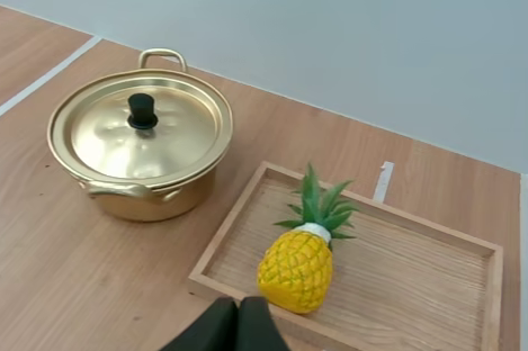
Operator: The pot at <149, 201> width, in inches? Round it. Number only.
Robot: 7
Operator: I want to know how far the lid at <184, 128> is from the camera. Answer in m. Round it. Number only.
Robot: 0.42
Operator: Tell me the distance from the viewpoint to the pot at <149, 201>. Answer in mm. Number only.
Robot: 371
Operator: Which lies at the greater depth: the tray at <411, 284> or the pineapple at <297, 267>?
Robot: tray
